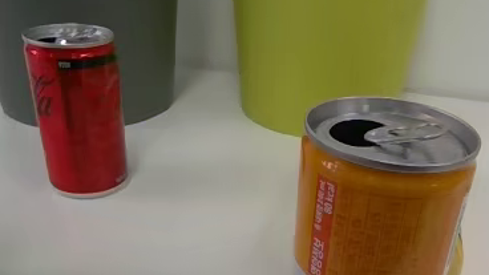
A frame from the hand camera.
From the lens, the red can is about 0.322 m away.
The estimated length of the red can is 0.112 m.
